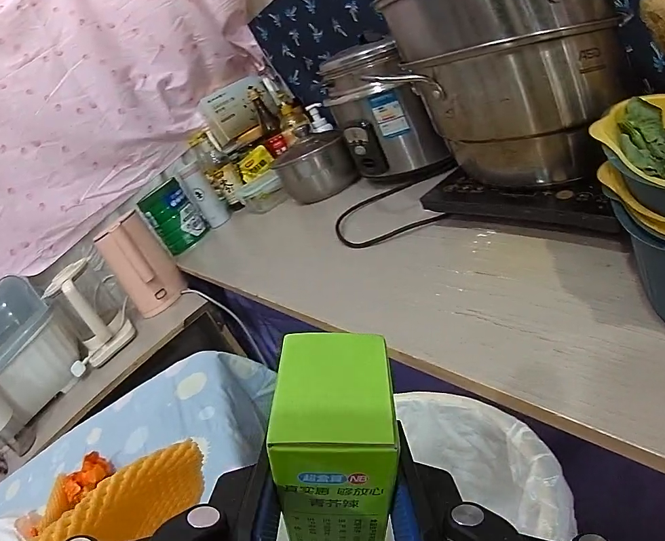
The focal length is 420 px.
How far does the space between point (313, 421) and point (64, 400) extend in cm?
99.9

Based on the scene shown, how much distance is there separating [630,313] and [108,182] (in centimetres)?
120.0

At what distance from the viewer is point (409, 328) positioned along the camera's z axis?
16.02 inches

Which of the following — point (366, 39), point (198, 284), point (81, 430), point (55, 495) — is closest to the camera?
point (55, 495)

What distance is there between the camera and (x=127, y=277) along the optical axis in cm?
92.4

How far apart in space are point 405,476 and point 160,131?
1.249 m

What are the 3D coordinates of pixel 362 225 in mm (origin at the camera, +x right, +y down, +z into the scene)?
(48, -74, 675)

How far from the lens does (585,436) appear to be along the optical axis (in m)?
0.235

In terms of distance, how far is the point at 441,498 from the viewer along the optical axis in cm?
7.9

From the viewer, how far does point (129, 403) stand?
1.927ft

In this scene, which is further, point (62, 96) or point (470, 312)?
point (62, 96)

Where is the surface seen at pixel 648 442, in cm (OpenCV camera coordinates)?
(20.4, 10.1, 19.6)

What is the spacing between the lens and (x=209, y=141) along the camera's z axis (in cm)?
121.9

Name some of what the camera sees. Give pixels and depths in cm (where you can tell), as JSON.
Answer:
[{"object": "white-lined trash bin", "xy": [502, 475]}, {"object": "steel steamer pot", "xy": [502, 60], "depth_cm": 35.4}, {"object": "green carton", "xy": [332, 447], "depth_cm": 8.4}]

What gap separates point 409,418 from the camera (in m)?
0.354

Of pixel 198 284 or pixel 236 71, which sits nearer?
pixel 198 284

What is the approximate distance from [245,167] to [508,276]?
895 mm

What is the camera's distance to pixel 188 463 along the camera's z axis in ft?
0.685
